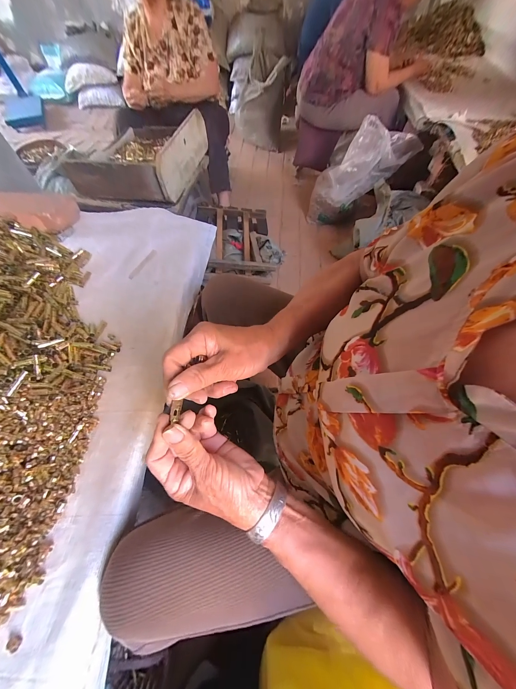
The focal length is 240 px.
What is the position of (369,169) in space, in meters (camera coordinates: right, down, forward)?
(0.610, -0.952, 1.314)

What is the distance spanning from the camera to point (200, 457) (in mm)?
224

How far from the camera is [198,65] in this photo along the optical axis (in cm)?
112.4

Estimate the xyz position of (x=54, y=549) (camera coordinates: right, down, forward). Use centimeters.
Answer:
(-24.2, 24.4, 28.7)

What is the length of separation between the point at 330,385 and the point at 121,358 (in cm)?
35.4

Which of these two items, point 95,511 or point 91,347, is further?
point 91,347

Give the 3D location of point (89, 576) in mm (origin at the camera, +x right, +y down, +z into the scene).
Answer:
(-188, 260, 270)

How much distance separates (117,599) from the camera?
0.843 feet

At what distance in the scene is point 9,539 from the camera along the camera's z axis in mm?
277

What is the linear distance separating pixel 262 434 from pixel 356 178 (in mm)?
1473

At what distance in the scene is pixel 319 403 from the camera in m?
0.23

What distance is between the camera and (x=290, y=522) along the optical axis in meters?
0.24

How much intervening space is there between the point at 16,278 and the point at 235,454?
54.7 centimetres

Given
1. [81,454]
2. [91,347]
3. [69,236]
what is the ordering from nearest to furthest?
[81,454] → [91,347] → [69,236]

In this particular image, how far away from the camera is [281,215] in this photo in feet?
5.47

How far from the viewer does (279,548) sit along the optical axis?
23.0 cm

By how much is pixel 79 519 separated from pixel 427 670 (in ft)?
1.23

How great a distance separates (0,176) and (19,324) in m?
0.55

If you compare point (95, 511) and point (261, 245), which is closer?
point (95, 511)

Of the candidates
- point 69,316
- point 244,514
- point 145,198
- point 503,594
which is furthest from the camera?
point 145,198

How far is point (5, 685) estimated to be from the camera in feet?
0.77

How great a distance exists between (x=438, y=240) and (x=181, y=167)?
3.323ft

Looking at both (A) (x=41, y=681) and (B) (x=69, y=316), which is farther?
(B) (x=69, y=316)
